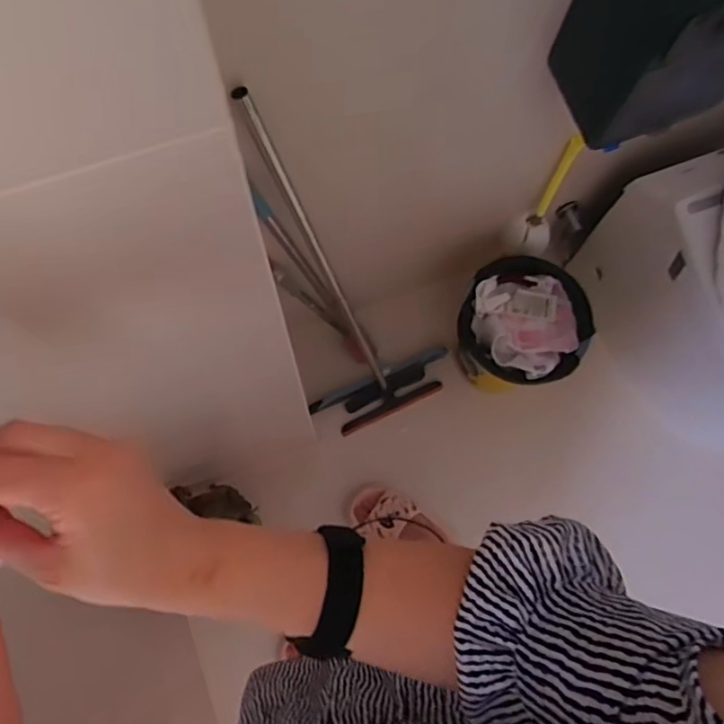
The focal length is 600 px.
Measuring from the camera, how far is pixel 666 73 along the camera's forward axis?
67.4 cm

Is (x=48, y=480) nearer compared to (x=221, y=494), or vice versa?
(x=48, y=480)

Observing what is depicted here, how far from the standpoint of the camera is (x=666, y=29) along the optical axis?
0.614 metres

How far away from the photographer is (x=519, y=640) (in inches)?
12.73

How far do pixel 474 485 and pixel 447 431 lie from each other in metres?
0.150

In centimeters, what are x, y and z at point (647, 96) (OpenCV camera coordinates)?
(34.3, -31.9, 71.6)

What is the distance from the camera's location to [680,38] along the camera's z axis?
606 mm

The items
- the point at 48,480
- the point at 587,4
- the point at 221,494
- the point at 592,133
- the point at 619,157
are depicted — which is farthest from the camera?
the point at 619,157

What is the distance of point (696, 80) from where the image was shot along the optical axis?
0.728m

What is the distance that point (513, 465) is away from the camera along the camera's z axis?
4.679 ft

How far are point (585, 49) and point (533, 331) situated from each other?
0.660 metres

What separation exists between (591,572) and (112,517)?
271mm

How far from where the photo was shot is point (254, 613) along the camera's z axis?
33.0 cm

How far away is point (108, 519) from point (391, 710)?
0.283m

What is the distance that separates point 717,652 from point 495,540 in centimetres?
11.8

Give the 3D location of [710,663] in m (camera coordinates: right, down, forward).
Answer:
(0.158, 0.137, 0.271)

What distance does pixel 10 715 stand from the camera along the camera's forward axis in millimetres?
226

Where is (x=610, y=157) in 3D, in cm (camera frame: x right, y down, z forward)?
(54.2, -44.6, 130.0)

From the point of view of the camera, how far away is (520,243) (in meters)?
1.380

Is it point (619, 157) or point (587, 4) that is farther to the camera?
point (619, 157)

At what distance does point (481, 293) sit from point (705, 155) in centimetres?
53.3

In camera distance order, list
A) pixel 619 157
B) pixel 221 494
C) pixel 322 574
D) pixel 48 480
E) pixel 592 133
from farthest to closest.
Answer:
pixel 619 157 → pixel 221 494 → pixel 592 133 → pixel 322 574 → pixel 48 480

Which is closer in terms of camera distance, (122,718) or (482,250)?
(122,718)
